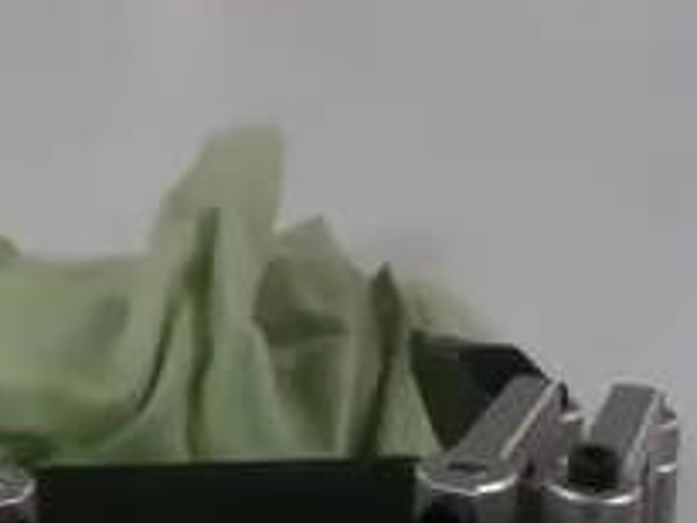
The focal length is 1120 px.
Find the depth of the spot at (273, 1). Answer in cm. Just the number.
51.3
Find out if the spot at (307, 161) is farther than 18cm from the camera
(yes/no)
Yes
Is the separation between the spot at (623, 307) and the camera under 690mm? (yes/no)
Yes
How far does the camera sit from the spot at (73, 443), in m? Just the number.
0.283
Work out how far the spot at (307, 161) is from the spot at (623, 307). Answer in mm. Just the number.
121
